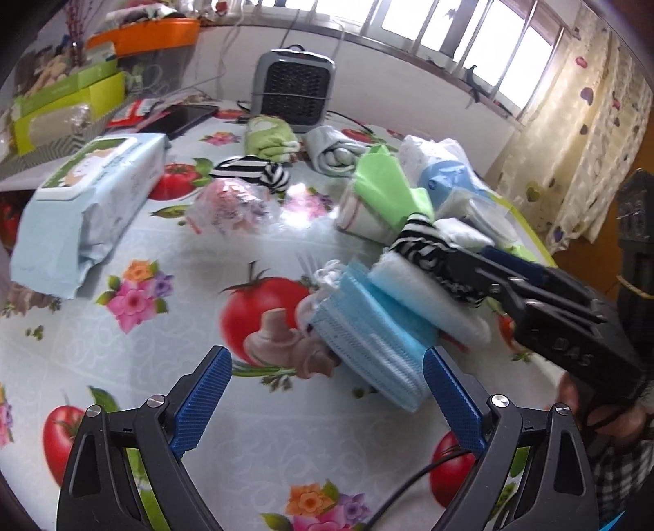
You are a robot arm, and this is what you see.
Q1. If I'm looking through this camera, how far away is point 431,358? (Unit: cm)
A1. About 10.2 cm.

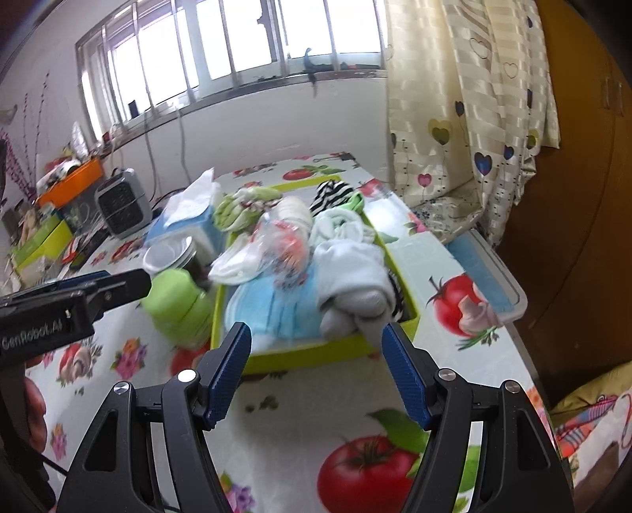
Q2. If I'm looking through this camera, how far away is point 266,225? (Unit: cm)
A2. About 20.2 cm.

